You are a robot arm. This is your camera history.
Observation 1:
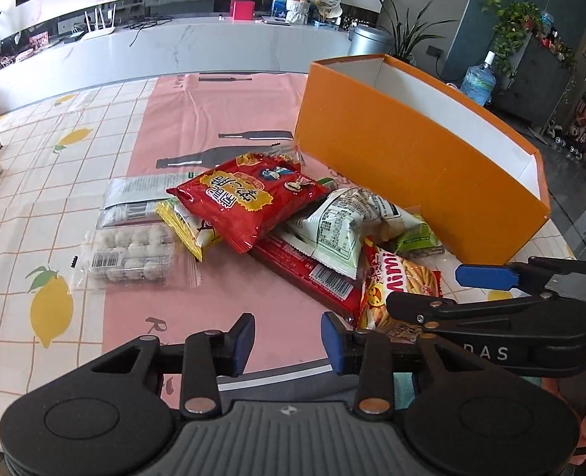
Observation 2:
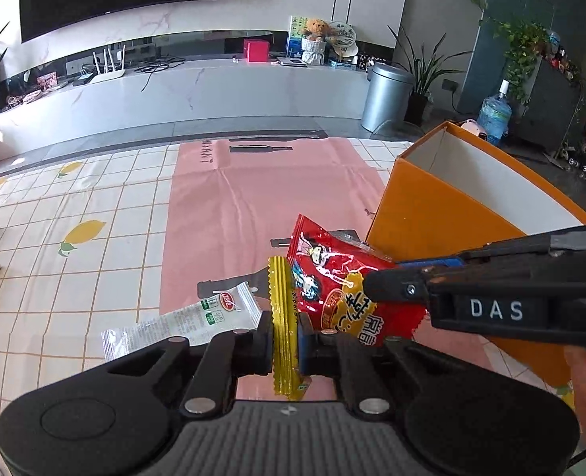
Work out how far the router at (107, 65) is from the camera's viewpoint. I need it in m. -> 1.221 m
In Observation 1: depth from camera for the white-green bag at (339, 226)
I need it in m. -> 0.213 m
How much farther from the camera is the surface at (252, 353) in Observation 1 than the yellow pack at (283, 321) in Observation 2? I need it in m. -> 0.069 m
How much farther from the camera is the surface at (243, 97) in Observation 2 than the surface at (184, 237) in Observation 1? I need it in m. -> 1.241 m
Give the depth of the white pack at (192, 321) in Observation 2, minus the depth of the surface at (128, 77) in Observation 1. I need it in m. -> -1.088 m
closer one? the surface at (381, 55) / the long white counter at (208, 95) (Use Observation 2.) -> the long white counter at (208, 95)
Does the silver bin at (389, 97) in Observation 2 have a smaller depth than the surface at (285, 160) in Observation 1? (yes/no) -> no
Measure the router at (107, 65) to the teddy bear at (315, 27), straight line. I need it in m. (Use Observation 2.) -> 1.212 m
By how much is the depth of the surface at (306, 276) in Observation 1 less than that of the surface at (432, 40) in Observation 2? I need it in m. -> 1.376 m
